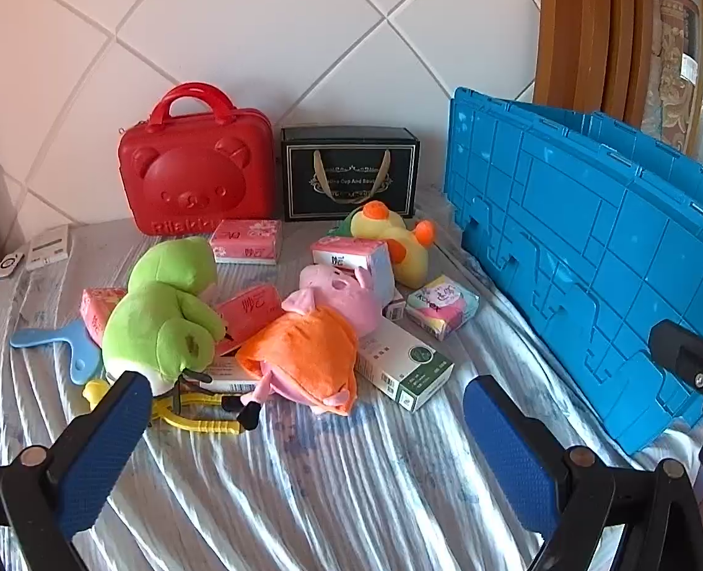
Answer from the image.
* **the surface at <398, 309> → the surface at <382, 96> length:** 524 mm
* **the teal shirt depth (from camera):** no teal shirt in view
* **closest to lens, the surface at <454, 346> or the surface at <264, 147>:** the surface at <454, 346>
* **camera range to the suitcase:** 586 mm
